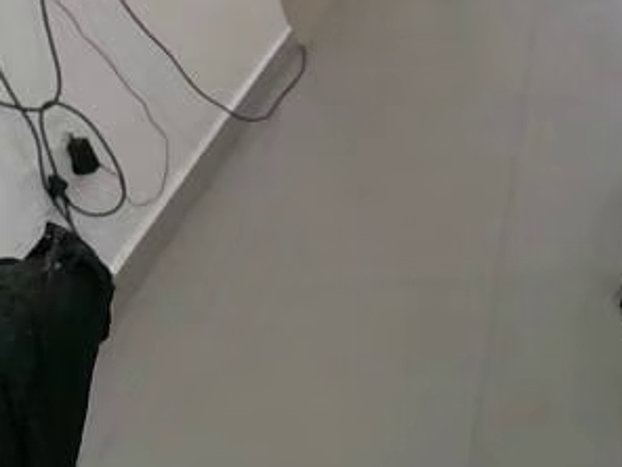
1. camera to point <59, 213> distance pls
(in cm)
146.0 cm.
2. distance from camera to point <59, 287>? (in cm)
9.2 cm.
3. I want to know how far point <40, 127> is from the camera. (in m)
1.417 m.
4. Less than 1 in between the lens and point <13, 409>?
No.
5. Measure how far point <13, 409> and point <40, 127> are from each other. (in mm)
1418 mm.
